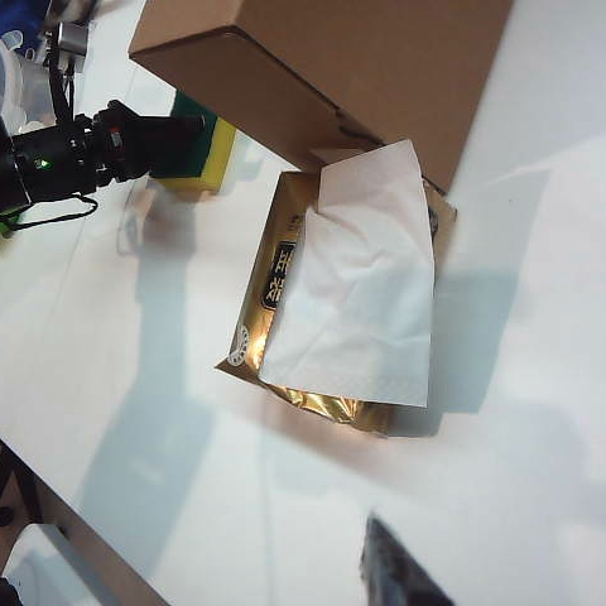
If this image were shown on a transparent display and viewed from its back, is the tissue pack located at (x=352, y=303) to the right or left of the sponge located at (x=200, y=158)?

left

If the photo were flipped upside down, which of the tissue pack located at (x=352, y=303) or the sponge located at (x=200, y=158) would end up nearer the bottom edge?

the sponge

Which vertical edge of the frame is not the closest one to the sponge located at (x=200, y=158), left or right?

right

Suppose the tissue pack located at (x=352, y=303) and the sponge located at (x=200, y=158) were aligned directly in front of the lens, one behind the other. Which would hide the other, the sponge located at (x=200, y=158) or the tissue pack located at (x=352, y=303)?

the tissue pack

